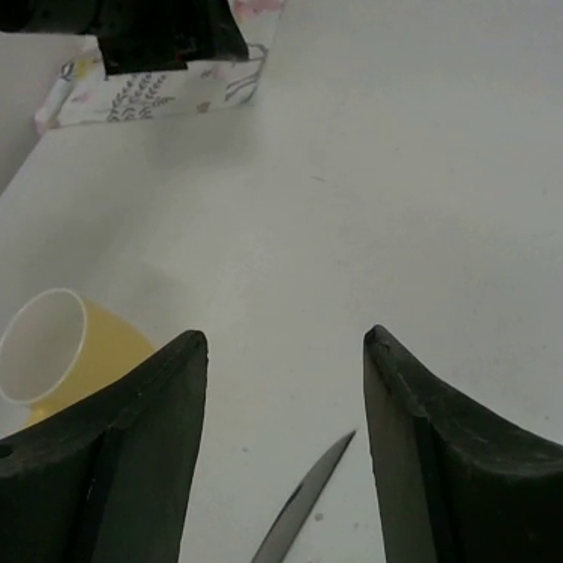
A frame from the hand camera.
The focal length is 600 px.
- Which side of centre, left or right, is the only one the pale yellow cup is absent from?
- Right
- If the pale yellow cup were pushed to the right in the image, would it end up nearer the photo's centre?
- Yes
